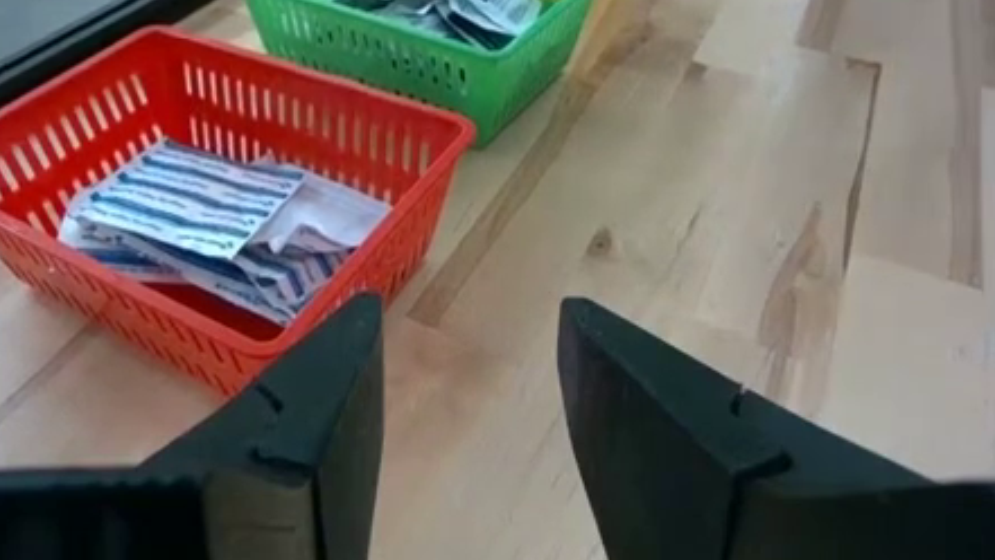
**Is the red basket at 174,86 to the gripper's left or to its right?**
Left

**please estimate depth for the red basket at 174,86
In inches, please.**
12.0 inches

**how far forward along the approach axis is the green basket at 472,80 relative to the finger tips
In inches, please.**
8.1 inches

